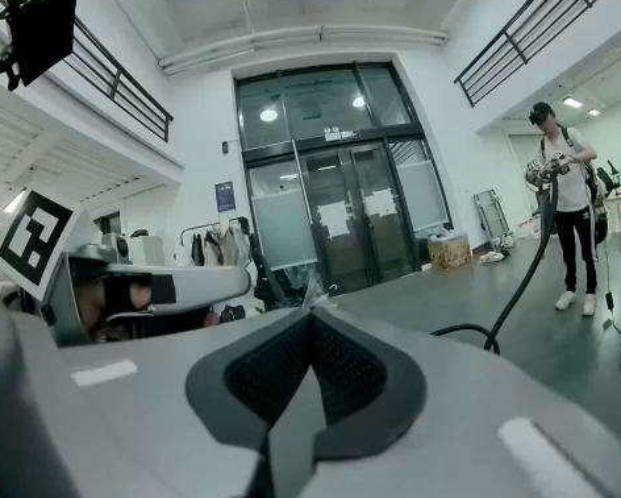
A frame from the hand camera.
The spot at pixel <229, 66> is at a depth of 2.67 metres.
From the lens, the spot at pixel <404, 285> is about 2.91 metres away.
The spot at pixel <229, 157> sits 2.77 metres from the camera.
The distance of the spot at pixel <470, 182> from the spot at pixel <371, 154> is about 2.04 metres.
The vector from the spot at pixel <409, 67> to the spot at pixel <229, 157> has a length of 4.12 metres.
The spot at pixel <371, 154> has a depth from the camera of 3.18 metres.
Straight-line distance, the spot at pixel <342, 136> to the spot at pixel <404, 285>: 2.68 metres.
